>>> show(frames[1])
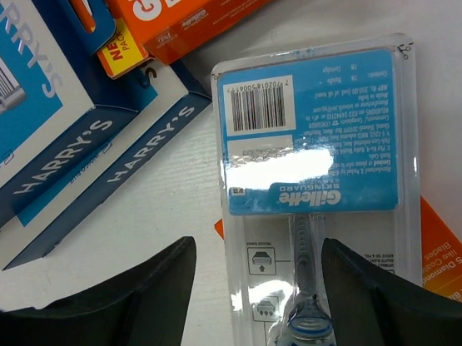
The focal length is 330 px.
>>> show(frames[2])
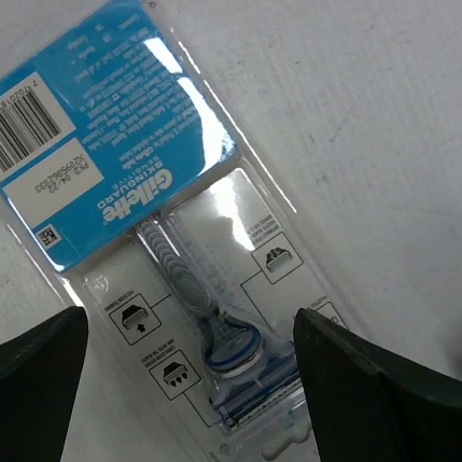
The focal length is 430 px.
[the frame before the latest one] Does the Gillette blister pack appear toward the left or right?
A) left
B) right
B)

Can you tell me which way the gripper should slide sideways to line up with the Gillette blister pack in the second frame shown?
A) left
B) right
A)

